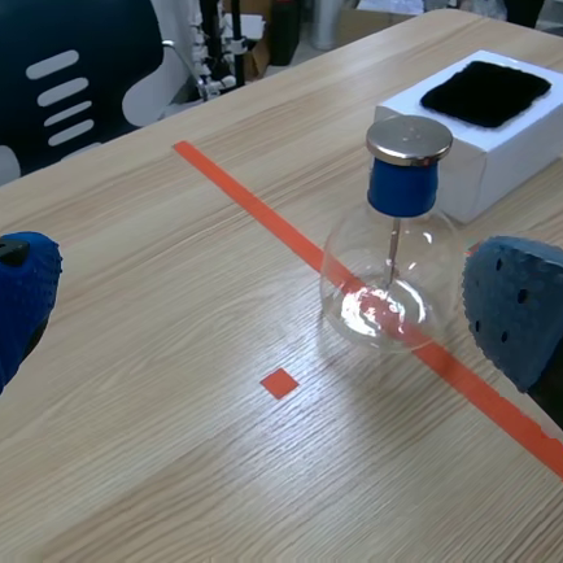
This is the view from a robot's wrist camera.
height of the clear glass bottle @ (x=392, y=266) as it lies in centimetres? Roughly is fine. 15 cm
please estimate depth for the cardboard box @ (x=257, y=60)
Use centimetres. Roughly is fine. 225 cm
